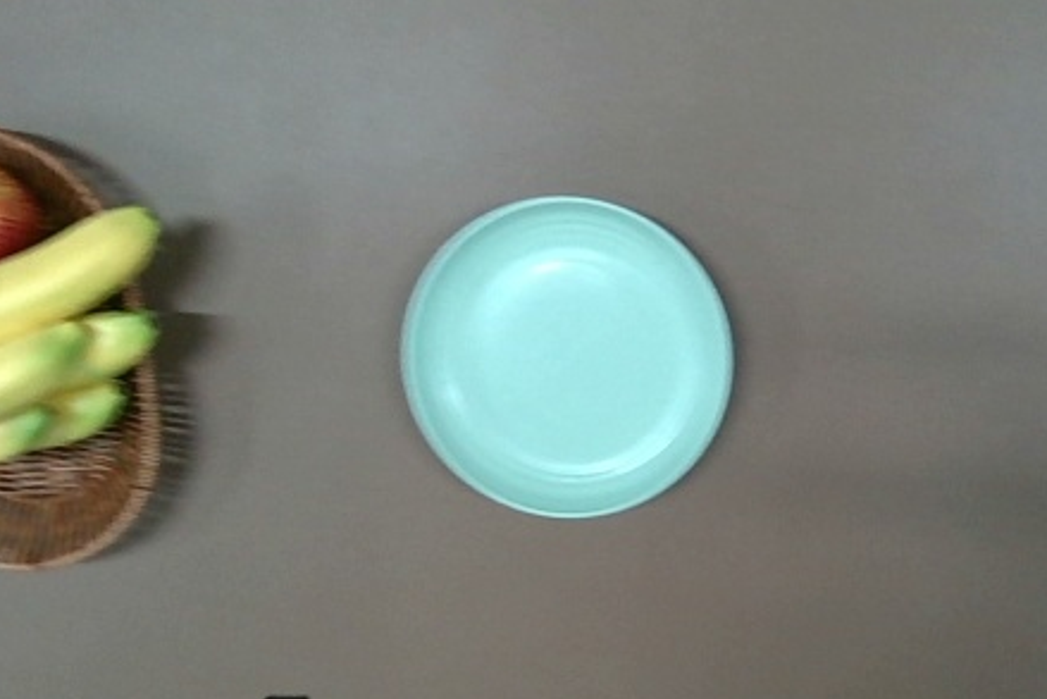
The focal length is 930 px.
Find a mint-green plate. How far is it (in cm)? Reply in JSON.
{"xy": [566, 325], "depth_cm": 57.9}
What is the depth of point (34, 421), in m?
0.532
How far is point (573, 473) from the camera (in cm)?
59.4
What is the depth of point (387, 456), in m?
0.607
